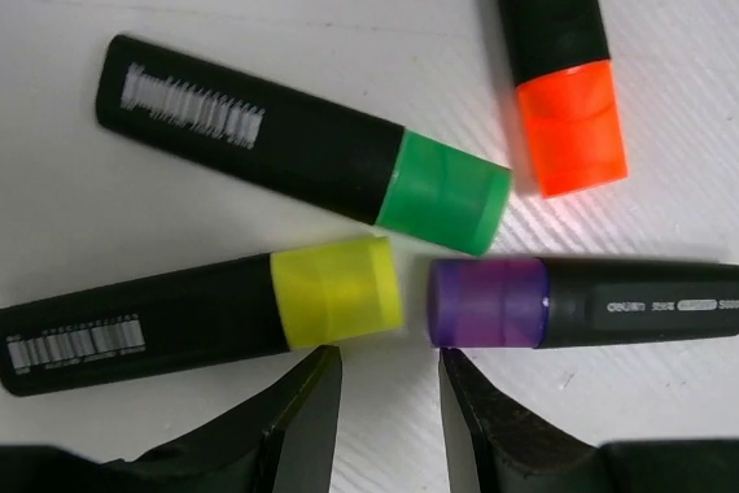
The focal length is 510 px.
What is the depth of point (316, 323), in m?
0.136
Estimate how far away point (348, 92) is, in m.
0.140
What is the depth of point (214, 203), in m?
0.140
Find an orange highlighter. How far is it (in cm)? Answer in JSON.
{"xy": [552, 21], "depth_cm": 13.2}
